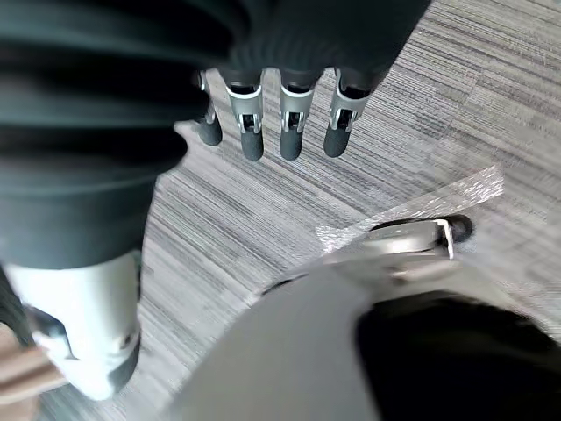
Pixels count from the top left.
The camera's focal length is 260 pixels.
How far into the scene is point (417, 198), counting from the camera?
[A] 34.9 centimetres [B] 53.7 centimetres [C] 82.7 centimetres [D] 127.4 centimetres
[B]
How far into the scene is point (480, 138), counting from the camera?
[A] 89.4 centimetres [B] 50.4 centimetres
[B]
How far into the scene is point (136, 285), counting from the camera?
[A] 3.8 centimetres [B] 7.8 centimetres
[B]
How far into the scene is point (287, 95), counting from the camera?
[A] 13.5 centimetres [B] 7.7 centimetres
[A]
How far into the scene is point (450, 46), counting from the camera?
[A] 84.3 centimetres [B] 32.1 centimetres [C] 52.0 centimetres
[C]
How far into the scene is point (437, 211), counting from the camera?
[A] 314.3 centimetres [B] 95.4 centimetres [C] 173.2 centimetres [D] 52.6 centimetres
[D]
